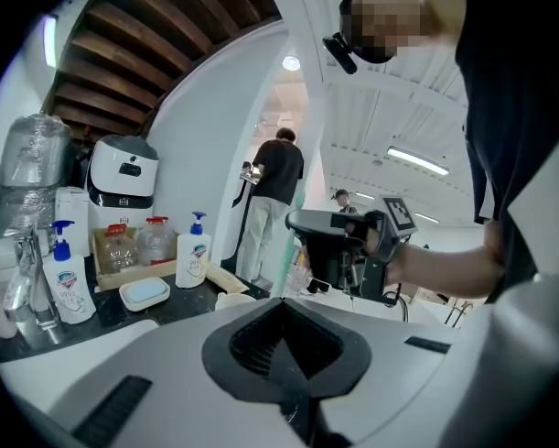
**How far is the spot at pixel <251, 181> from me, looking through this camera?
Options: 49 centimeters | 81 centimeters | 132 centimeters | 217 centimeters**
132 centimeters

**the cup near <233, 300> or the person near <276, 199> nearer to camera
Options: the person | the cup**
the cup

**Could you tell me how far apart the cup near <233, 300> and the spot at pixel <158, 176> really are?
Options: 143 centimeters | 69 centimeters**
143 centimeters

